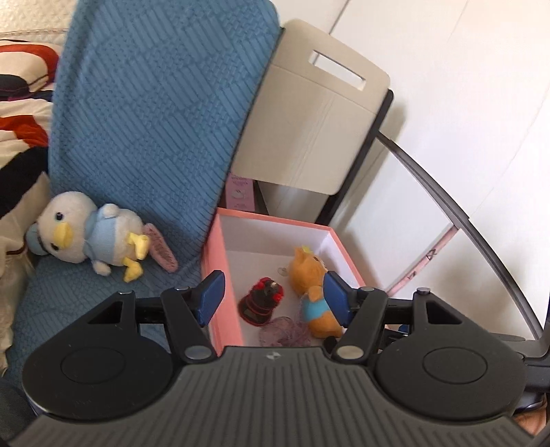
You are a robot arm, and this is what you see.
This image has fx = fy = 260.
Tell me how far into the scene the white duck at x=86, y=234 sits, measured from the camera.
Roughly 0.383 metres.
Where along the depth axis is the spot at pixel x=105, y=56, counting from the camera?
It's 0.300 metres away.
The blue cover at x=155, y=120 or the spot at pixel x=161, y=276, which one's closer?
The blue cover at x=155, y=120 is closer.
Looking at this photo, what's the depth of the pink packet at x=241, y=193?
1.379 metres from the camera.
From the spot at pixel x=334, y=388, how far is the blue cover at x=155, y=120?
Just about 0.457 metres.
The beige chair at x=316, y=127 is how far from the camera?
It's roughly 0.560 metres from the lens.
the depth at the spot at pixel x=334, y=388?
Roughly 0.047 metres from the viewpoint.
